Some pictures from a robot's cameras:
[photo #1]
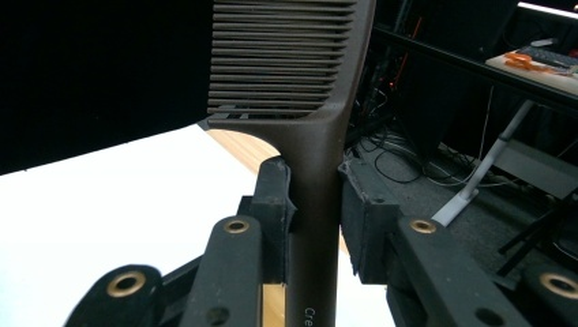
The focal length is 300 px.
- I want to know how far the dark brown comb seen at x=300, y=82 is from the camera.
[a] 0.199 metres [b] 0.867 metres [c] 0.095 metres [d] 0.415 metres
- c
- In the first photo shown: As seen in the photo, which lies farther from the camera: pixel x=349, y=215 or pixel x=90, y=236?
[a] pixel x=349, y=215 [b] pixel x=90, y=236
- b
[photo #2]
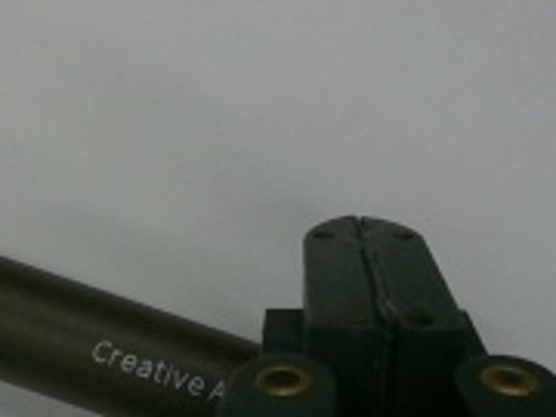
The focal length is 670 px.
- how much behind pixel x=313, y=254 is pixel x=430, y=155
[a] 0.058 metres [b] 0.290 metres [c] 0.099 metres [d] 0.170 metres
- a
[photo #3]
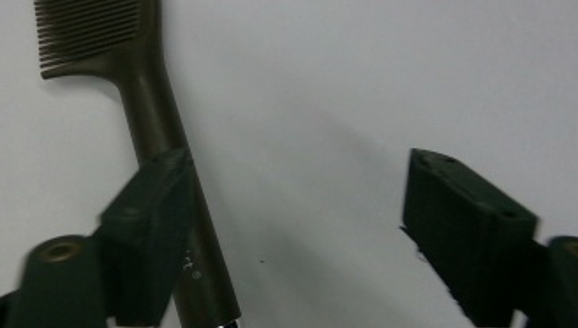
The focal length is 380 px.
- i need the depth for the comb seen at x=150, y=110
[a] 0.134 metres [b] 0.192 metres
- a
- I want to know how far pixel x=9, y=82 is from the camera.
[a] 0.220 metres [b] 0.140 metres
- b
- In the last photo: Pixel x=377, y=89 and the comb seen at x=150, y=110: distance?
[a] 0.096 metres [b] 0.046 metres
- a
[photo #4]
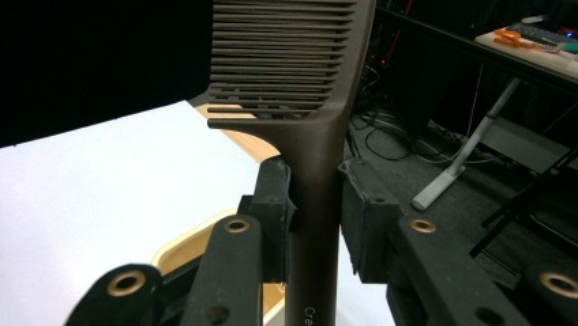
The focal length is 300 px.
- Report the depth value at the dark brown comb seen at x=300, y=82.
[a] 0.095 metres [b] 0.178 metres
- a
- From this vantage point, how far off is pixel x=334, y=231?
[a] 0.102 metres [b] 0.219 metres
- a
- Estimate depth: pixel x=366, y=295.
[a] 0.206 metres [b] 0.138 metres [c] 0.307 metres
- c
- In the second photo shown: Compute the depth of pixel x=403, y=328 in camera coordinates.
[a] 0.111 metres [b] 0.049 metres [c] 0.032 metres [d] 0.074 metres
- d
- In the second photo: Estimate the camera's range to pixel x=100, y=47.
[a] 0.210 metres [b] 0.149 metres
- b
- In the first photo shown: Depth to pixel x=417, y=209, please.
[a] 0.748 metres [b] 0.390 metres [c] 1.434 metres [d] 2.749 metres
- c
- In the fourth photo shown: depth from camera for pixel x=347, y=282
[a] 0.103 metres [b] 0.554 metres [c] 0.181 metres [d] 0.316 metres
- d
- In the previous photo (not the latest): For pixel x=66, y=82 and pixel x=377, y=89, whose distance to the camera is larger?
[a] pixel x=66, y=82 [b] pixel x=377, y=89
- b
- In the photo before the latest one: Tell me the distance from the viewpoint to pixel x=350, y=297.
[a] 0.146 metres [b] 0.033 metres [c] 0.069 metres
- a
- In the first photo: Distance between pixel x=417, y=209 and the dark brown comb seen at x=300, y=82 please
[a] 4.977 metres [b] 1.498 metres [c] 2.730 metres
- b
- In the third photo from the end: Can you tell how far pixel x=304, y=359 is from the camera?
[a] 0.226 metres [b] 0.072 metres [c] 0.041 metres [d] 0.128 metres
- b
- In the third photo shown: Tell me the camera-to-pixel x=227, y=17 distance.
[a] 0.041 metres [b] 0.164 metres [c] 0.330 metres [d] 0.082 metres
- b
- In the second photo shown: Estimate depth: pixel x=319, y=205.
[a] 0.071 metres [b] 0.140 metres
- b
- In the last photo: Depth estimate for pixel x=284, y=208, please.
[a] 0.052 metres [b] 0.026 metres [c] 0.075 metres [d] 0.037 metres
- c
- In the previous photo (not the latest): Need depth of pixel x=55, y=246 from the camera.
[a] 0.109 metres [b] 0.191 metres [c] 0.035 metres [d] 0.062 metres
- d
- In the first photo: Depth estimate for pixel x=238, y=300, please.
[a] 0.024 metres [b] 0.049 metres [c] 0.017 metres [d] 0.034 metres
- b
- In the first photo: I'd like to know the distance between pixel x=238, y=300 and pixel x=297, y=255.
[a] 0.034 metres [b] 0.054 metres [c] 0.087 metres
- b
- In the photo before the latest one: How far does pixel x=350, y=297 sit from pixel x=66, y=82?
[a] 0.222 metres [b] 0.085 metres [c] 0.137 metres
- c
